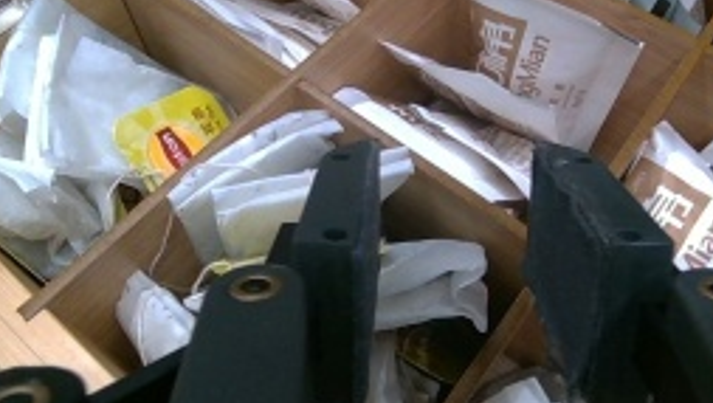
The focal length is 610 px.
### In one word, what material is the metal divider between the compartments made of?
Wood

### Tell me if the spot at pixel 159,133 is nearer to the camera than 0.3 m. Return a boolean.
True

### What is the Euclidean distance between the spot at 435,69 and the spot at 71,218?
About 0.092 m.

### how far is it the brown-and-white sachet at pixel 548,66 to the spot at pixel 159,133
About 0.103 m.

### How far off is the brown-and-white sachet at pixel 548,66 from whoever took this picture?
About 0.163 m.

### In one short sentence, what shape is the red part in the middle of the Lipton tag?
It is roughly a rectangle.

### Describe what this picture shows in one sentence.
The black jaws of a gripper are held over a divided wooden box holding white tea bags and brown-and-white paper sachets.

